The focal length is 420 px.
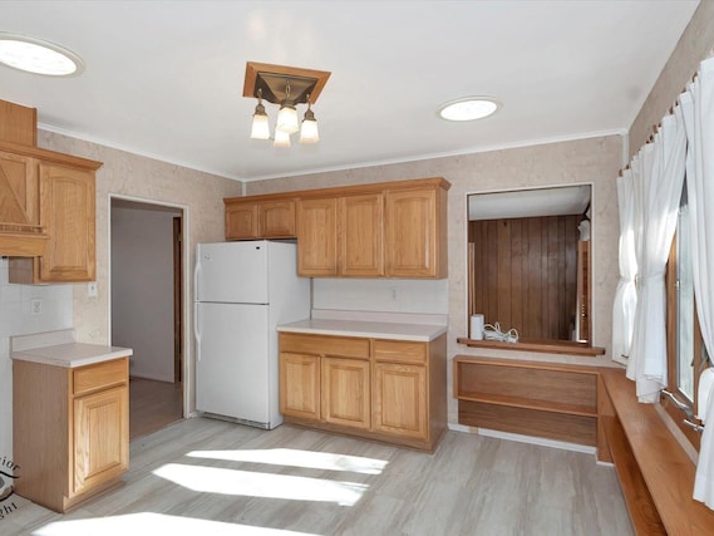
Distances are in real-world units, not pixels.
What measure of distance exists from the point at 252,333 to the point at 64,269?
1595mm

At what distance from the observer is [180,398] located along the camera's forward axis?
4650 mm

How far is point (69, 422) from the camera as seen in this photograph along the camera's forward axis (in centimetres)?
243

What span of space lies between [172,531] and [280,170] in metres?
3.29

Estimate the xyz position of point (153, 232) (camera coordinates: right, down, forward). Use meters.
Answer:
(-2.66, -0.46, 5.38)

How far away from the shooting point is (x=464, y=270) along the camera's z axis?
3723mm

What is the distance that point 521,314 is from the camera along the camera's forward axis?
12.1 ft

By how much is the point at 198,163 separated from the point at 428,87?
2.60 meters

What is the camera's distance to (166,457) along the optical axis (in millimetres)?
3210

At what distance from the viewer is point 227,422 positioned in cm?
397

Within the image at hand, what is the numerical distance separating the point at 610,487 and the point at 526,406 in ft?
2.44

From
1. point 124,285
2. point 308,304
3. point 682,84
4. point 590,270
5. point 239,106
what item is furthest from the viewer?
point 124,285

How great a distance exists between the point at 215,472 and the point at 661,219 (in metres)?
3.11

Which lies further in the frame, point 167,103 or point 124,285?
point 124,285

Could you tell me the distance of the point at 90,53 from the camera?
1952 millimetres

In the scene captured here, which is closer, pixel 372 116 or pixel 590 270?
pixel 372 116

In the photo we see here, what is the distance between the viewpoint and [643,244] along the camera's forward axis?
219 cm

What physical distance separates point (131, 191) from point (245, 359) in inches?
70.1

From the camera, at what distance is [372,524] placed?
2.41 m

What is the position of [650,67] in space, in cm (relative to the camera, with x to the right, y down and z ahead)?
(152, -104, 220)

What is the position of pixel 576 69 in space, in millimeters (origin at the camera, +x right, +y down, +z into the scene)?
(1154, -1044, 2234)

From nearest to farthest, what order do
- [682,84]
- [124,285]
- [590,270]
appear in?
1. [682,84]
2. [590,270]
3. [124,285]

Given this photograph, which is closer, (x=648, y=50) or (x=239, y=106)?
(x=648, y=50)
